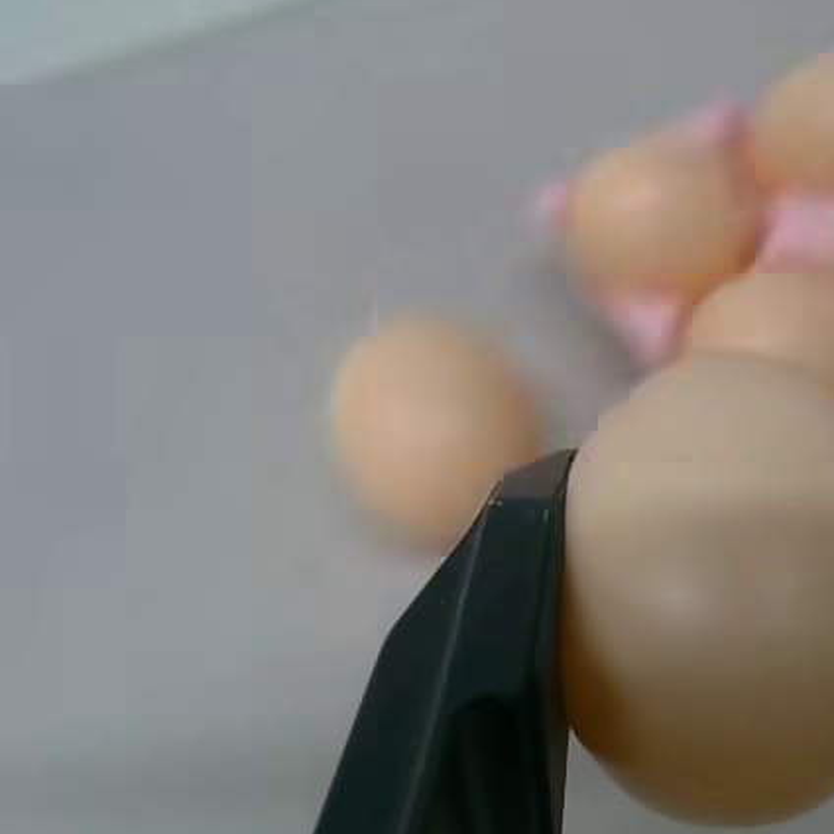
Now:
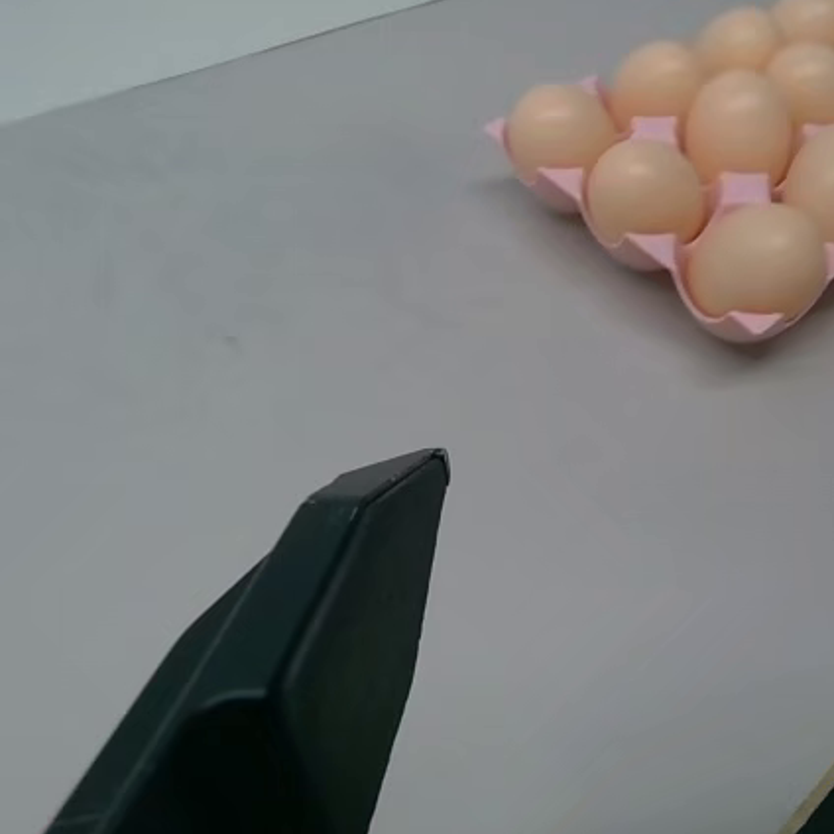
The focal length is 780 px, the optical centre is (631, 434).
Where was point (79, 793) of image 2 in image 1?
on the gripper
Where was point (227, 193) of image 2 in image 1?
[174, 270]
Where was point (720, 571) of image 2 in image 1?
out of view
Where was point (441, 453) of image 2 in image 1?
on the gripper
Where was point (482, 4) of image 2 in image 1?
out of view
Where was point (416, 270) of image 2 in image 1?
hidden
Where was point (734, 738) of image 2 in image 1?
out of view
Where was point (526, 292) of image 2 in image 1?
hidden
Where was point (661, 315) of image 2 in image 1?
hidden
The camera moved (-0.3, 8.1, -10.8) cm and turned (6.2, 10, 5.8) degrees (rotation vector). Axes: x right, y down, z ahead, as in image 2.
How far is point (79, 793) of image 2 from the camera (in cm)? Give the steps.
Match in image 1: it moves with the camera, so can't triangulate
Estimated depth ≈ 5.5 cm
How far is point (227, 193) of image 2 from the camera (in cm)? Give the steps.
Match in image 1: (174, 270)
Lens distortion: small
Without the rotation = (174, 270) rotated by (-6.2, -10, -5.8) degrees = (-35, 400)
Shift in x = -35 - 227 = -262 px
Pixels from centre = -35 - 631 = -666 px
Depth = (focal length · move right - pixels from centre · move ahead) / shift = (780 · (-0.3) - (-666) · (-10.8)) / (-262) = (-234 - 7192.8) / (-262) = -7426.8 / (-262) = 28.3 cm
